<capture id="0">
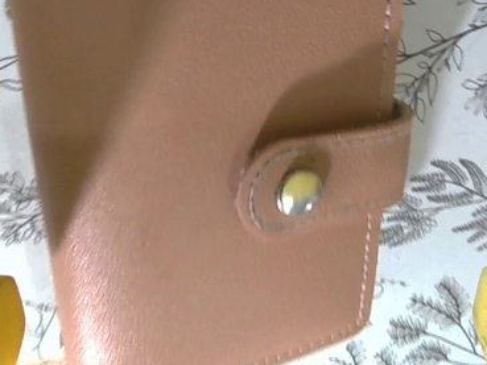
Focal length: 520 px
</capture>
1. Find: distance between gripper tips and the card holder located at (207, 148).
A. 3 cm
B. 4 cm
A
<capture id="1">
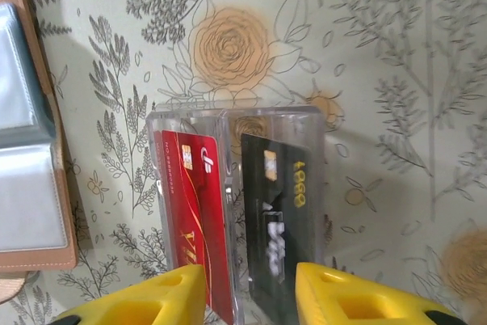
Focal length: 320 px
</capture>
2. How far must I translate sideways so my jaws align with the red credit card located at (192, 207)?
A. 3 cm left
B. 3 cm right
A
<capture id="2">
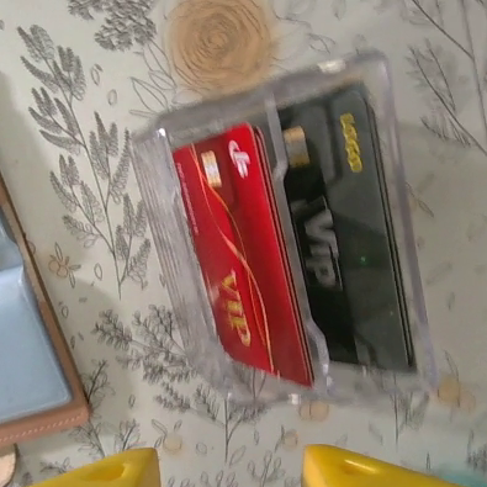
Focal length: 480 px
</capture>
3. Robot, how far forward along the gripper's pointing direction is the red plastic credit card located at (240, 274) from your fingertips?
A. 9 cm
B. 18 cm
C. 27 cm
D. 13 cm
A
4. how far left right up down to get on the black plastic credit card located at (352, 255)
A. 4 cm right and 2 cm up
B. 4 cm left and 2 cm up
A
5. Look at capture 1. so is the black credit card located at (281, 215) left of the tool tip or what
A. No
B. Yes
A
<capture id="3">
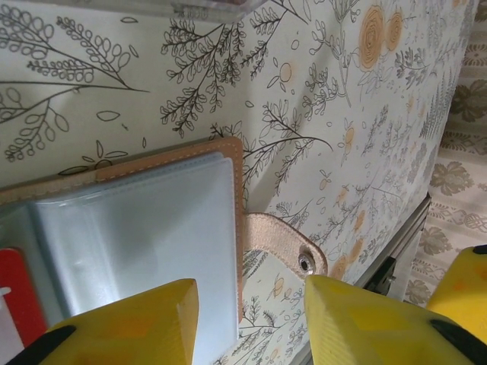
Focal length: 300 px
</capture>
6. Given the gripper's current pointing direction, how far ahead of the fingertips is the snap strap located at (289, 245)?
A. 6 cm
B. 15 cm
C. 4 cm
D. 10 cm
C
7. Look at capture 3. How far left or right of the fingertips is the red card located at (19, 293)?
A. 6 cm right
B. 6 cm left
B
